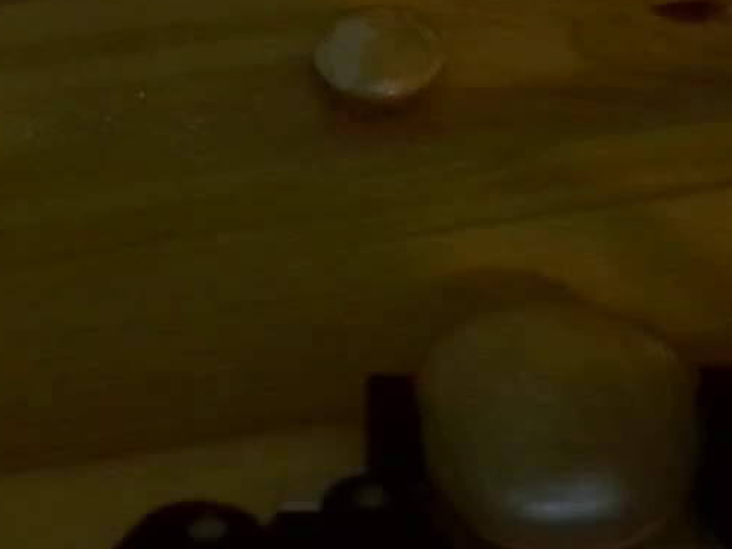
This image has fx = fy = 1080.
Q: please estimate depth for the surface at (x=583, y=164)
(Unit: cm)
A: 21.7 centimetres.
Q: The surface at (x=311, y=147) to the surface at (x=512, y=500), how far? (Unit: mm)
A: 226 millimetres.
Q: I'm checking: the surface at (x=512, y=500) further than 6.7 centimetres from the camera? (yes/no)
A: Yes.
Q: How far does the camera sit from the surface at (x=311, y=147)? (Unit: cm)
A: 37.1 centimetres.
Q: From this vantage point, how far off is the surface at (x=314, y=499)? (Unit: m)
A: 0.175 metres.
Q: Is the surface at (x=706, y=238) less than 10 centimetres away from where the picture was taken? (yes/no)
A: No.
